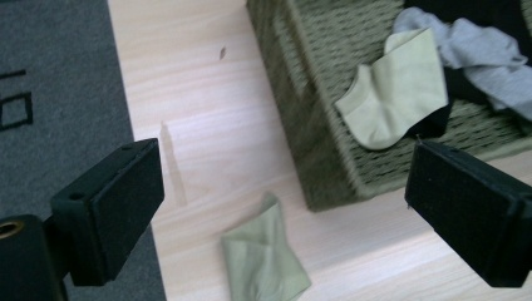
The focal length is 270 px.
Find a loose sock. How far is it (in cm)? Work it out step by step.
Location: (264, 260)
Edge pixels: (226, 267), (287, 243)
Apparent size = sqrt((287 - 226)^2 + (267 - 243)^2) = 66 px
Real size: about 6.1 cm
Distance = focal length * real size / apparent size = 270 * 6.1 / 66 = 25.0 cm
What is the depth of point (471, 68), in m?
0.30
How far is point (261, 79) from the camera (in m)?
0.30
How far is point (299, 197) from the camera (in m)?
0.27
